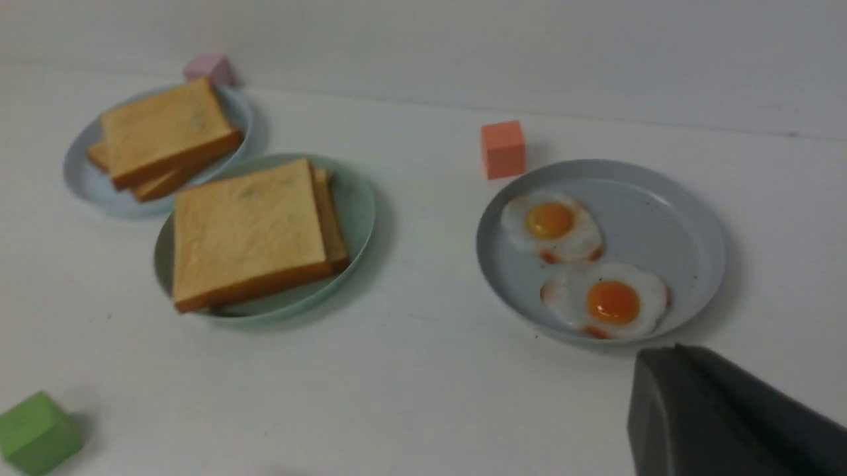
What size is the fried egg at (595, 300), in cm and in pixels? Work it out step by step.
Real span ≈ 9.0 cm
Edge pixels: (541, 300), (668, 300)
Apparent span = 668 - 541 = 127 px
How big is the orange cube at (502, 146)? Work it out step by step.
Real span ≈ 4.8 cm
Edge pixels: (499, 123), (507, 175)
Apparent span = sqrt((507 - 499)^2 + (175 - 123)^2) = 53 px
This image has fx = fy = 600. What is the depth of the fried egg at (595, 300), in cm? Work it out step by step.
Distance = focal length * real span / apparent span = 600 * 9.0 / 127 = 42.5 cm
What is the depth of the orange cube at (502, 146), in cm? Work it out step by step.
Distance = focal length * real span / apparent span = 600 * 4.8 / 53 = 54.3 cm
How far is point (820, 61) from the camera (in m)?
0.489
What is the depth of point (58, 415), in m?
0.403
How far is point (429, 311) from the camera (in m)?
0.465
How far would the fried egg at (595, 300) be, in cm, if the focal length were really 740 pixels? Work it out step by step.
Distance = focal length * real span / apparent span = 740 * 9.0 / 127 = 52.4 cm
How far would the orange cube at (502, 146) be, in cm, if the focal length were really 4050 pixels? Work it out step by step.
Distance = focal length * real span / apparent span = 4050 * 4.8 / 53 = 366.8 cm
